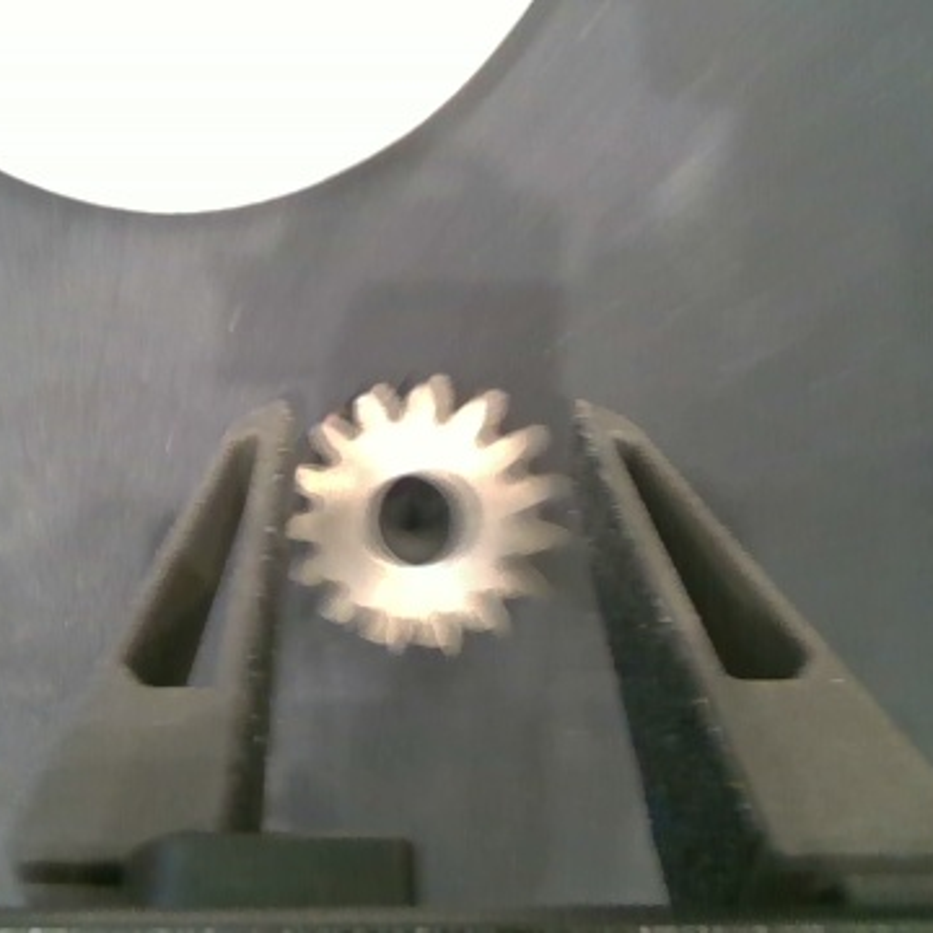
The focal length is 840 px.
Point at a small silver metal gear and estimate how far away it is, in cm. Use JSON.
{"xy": [423, 529], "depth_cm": 15.5}
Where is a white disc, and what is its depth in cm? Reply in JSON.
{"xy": [159, 104], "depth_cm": 14.1}
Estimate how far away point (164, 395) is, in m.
0.156
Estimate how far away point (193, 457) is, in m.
0.158
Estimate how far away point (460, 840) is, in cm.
17.1
